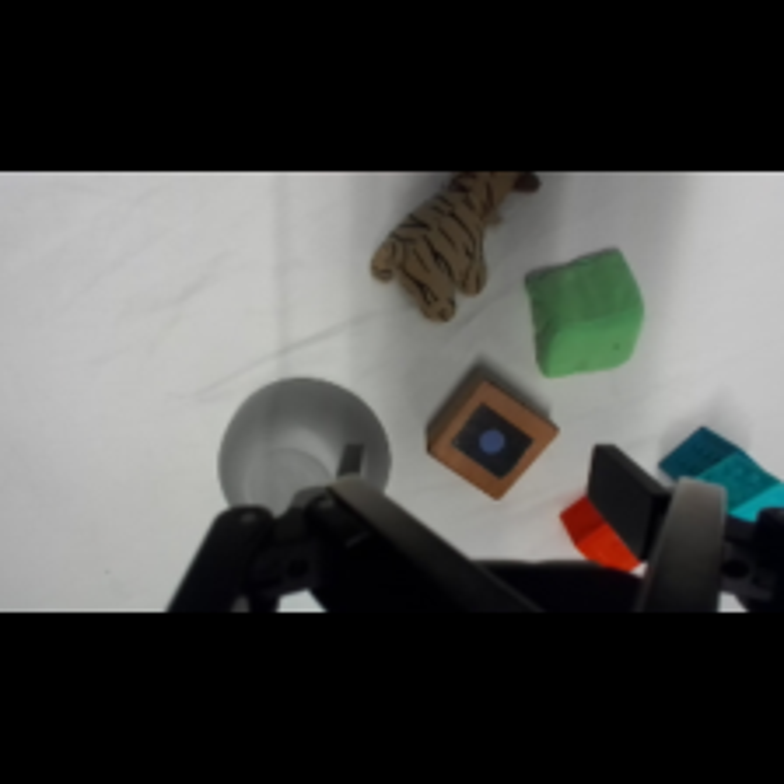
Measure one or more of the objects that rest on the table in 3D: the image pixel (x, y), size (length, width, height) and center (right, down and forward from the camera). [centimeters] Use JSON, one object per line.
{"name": "tiger plush toy", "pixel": [435, 253], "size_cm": [14.1, 8.2, 7.6], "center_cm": [5.8, -12.7, 34.6]}
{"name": "green block", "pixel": [589, 316], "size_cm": [9.8, 8.3, 4.8], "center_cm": [16.6, -6.6, 37.0]}
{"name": "teal block", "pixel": [705, 449], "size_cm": [5.6, 1.3, 4.4], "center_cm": [28.7, 6.1, 40.0]}

